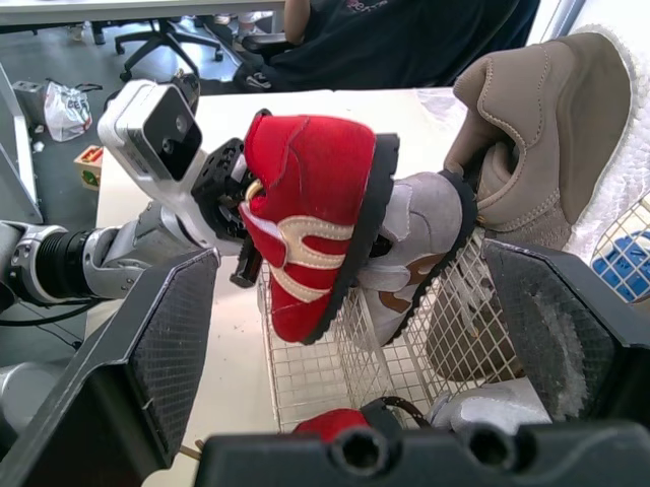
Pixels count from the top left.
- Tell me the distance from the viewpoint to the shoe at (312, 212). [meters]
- approx. 0.173 meters
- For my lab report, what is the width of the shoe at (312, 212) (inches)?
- approx. 2.4 inches
